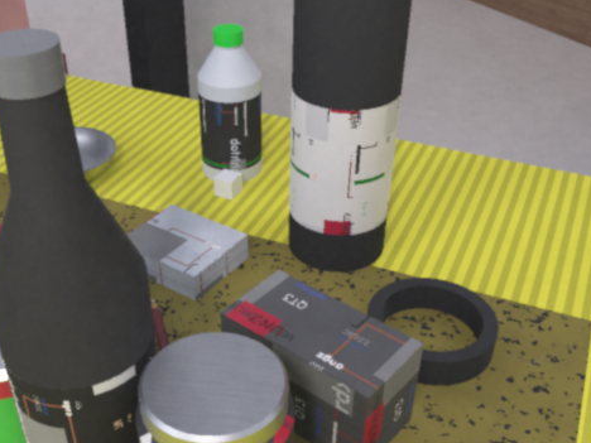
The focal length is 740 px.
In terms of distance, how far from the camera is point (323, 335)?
0.48 meters

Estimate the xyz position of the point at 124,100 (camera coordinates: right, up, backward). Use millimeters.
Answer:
(-220, 156, -951)

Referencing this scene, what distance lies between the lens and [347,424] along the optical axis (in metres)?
0.46

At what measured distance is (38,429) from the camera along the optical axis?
355 mm

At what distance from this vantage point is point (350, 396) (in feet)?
1.48

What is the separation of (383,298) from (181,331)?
163 mm

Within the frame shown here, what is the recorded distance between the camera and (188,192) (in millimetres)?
767

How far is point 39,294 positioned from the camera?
1.021 feet

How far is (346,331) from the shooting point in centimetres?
48.7

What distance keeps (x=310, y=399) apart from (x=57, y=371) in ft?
0.64

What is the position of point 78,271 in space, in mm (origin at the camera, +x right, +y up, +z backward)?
(-93, -22, -314)

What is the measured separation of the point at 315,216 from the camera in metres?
0.63

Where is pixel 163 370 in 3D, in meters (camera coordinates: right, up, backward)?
(-0.062, -0.070, -0.345)

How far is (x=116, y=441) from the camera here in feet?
1.19
